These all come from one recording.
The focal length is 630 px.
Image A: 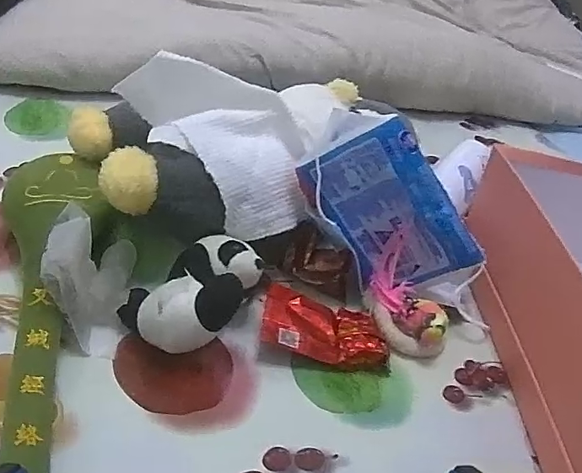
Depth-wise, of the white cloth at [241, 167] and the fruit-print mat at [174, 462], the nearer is the fruit-print mat.
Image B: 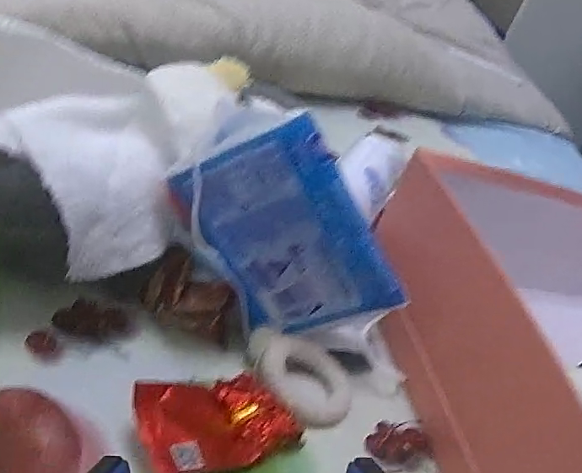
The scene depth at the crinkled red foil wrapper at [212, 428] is 335 millimetres.
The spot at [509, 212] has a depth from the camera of 535 millimetres.
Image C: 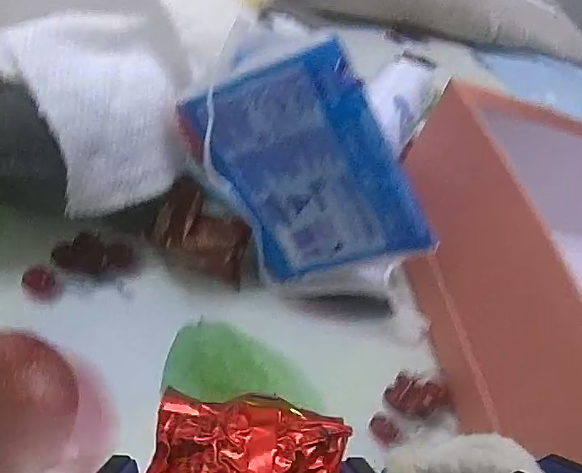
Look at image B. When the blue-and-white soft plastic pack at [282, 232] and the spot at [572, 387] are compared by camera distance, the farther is the blue-and-white soft plastic pack at [282, 232].
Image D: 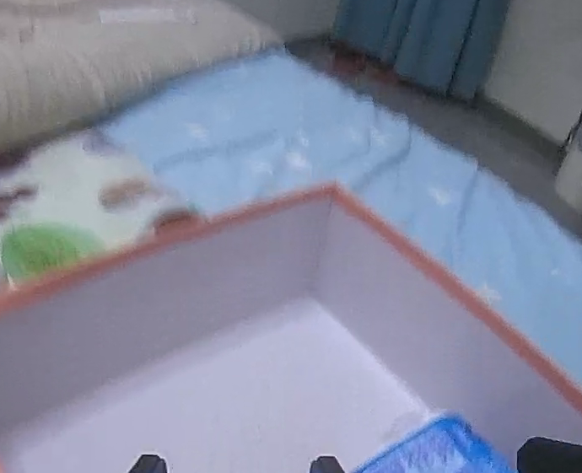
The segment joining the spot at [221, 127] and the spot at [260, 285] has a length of 323 millimetres.
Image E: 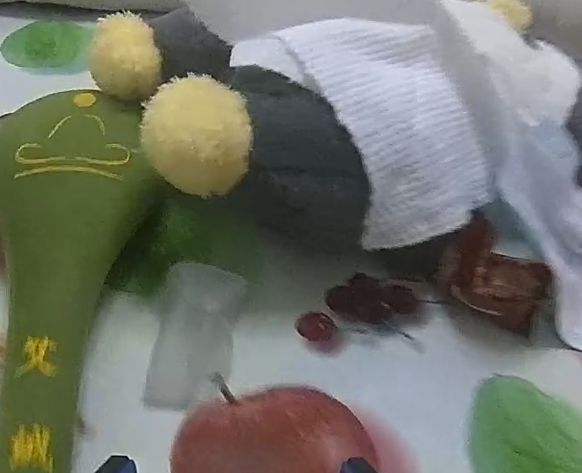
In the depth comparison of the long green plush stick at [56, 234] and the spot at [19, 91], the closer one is the long green plush stick at [56, 234].
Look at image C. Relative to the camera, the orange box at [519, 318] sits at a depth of 340 millimetres.
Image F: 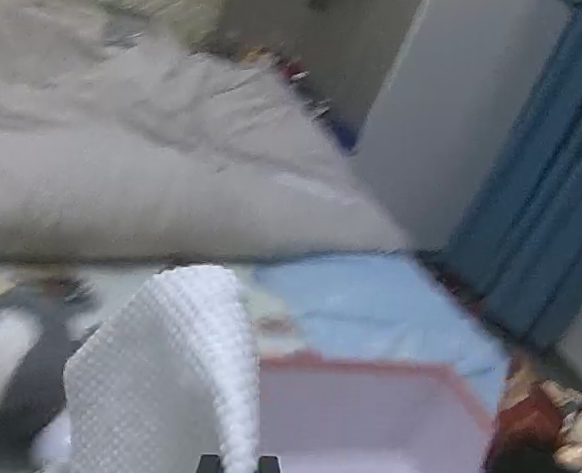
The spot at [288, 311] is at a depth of 824 millimetres.
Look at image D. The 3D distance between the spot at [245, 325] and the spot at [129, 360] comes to 107 millimetres.
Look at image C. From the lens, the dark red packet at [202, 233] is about 362 millimetres away.
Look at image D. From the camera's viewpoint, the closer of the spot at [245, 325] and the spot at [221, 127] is the spot at [245, 325].
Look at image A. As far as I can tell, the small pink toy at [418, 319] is 488 millimetres from the camera.
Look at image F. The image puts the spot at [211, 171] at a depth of 875 millimetres.
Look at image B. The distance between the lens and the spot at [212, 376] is 390 millimetres.
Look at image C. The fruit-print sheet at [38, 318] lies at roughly 320 millimetres from the camera.
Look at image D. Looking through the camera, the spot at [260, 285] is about 495 millimetres away.
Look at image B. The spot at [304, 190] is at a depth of 363 millimetres.
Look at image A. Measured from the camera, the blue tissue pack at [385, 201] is 496 millimetres away.
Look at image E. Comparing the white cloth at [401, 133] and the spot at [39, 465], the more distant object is the white cloth at [401, 133].
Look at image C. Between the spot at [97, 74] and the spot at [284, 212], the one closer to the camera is the spot at [97, 74].
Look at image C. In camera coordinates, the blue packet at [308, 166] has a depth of 345 millimetres.
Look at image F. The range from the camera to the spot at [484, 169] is 2557 millimetres.
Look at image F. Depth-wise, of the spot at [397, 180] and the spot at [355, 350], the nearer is the spot at [355, 350].
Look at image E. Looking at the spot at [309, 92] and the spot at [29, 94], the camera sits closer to the spot at [309, 92].
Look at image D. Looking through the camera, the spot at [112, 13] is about 931 millimetres away.
